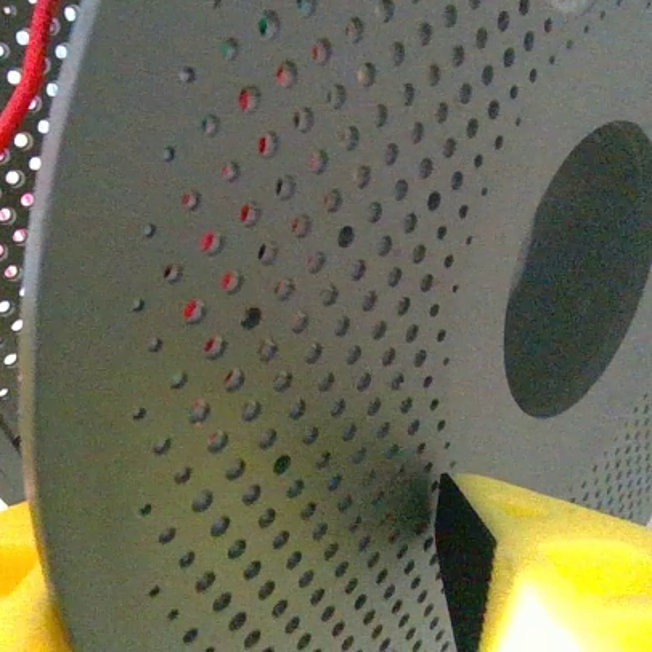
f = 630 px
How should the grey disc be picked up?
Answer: Grip it gently by its rim.
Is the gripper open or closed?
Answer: Open, with its fingers apart.
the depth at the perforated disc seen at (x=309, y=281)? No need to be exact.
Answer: 71mm.
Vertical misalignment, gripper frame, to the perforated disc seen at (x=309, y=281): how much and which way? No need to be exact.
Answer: Up: 40mm.
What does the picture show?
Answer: A close-up of a large grey perforated disc with a big central hole, with yellow gripper fingers at the bottom and a red cord at the upper left.
